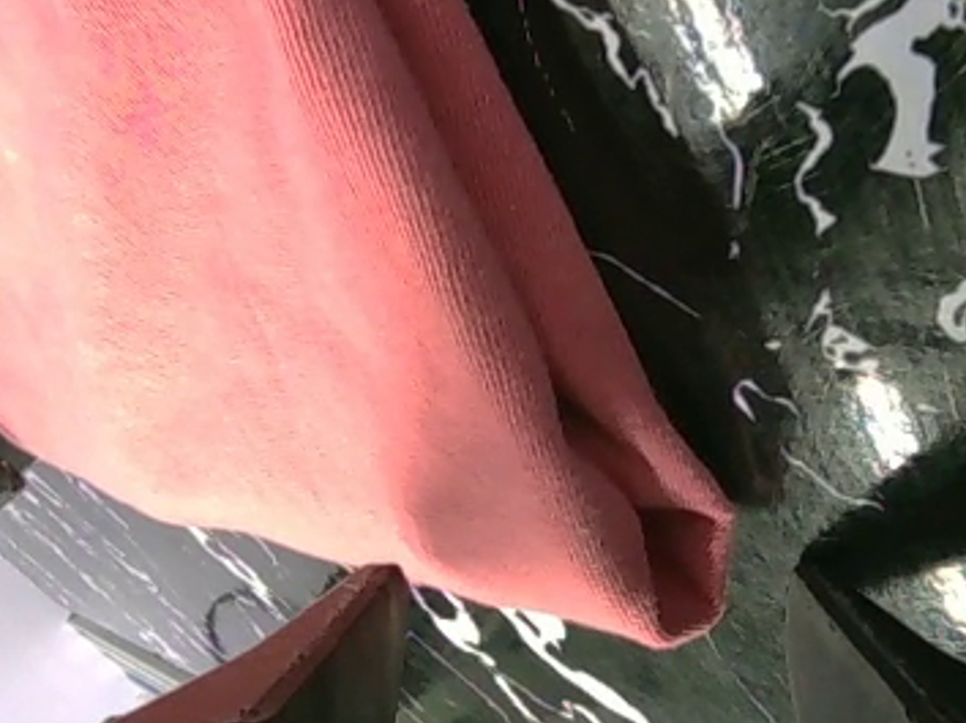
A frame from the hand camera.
[request] Measured only along the gripper's pointing direction, how far away from the fingertips is the pink cloth located at <107, 66> in centimeters? Digits only.
[reply] 3.2
[request] How far do I shift left or right to line up with the pink cloth located at <107, 66> in centimeters? Digits only. Positive means right.
[reply] -5.6
